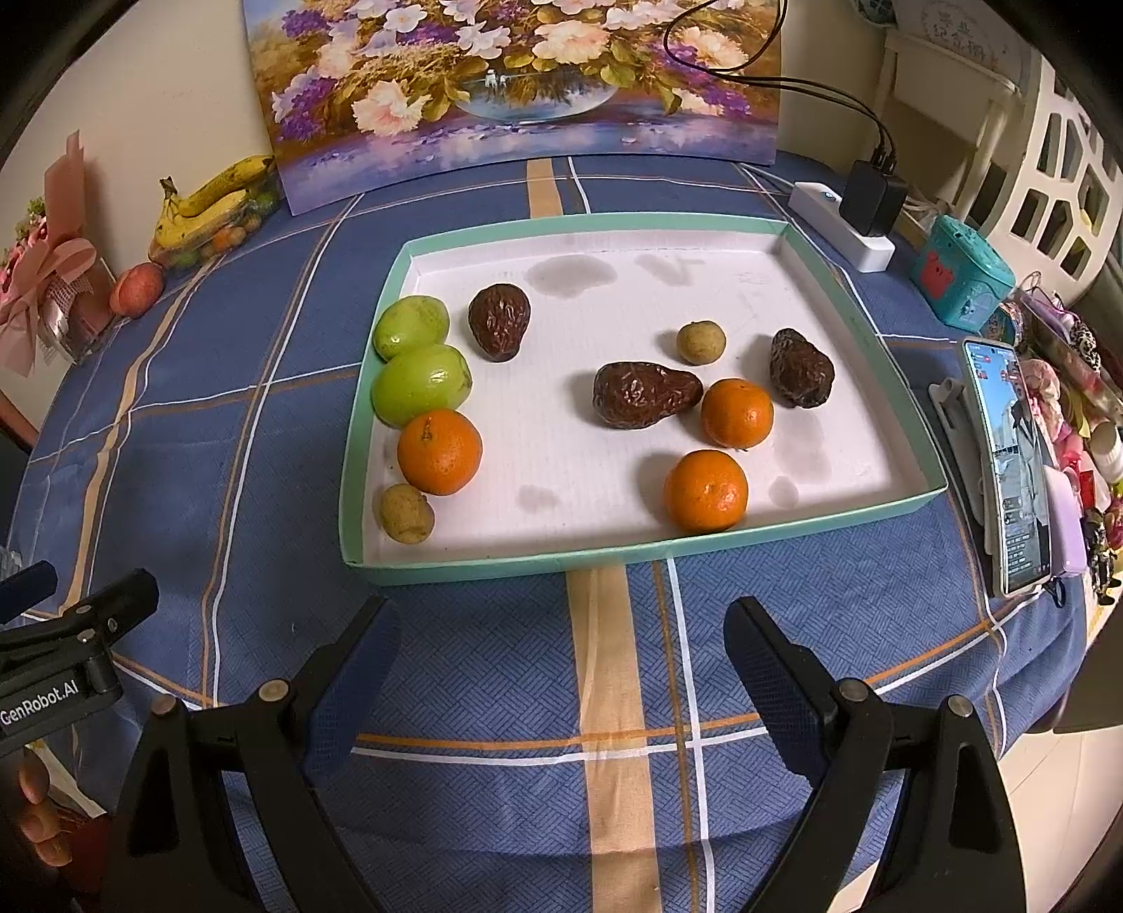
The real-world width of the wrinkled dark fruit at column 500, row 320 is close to 4 centimetres.
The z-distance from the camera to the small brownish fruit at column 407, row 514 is 18 centimetres.
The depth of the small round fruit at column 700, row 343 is 21 centimetres.
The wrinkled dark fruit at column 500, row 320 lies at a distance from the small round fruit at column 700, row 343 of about 11 centimetres.
